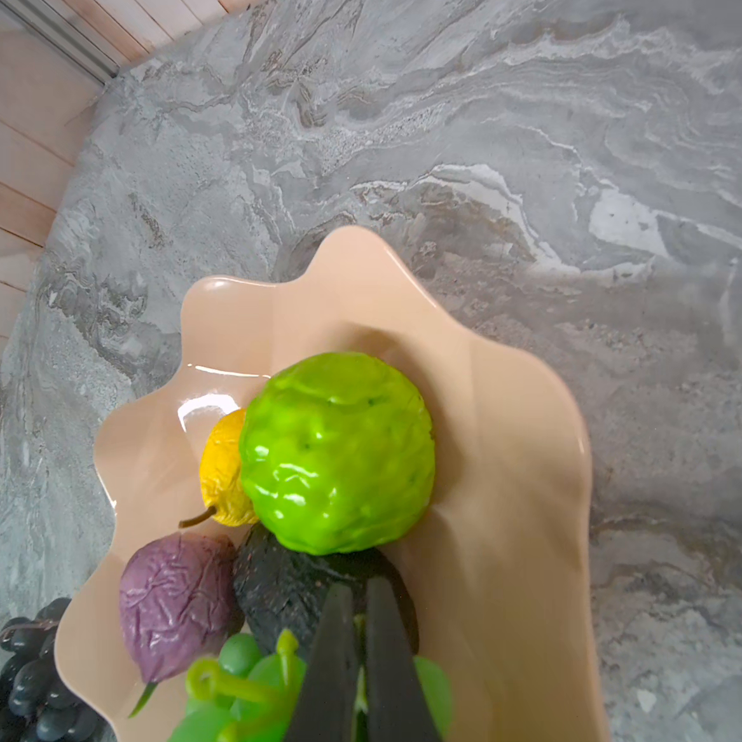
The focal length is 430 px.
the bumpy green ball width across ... 68 millimeters
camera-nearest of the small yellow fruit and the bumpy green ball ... The bumpy green ball
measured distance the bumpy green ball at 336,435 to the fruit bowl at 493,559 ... 69 millimeters
